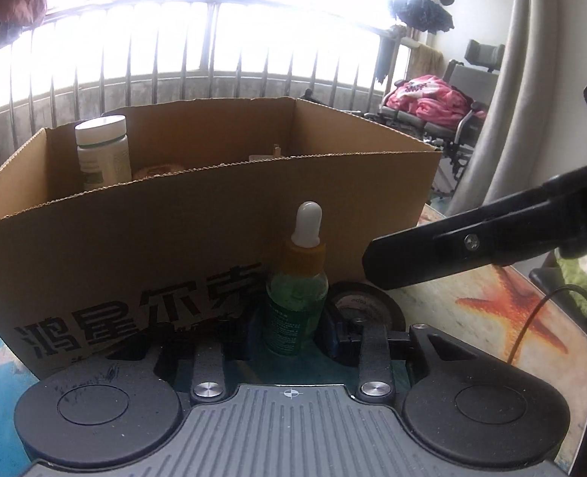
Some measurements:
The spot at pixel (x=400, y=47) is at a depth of 55.5 inches.
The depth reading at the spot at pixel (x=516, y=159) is 27.6 inches.
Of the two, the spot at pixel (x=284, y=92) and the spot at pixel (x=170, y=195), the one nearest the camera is the spot at pixel (x=170, y=195).
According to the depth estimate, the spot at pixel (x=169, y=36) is 42.2 inches from the camera.
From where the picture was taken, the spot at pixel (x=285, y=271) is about 4.9 inches away.
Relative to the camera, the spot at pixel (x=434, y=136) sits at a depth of 38.7 inches.
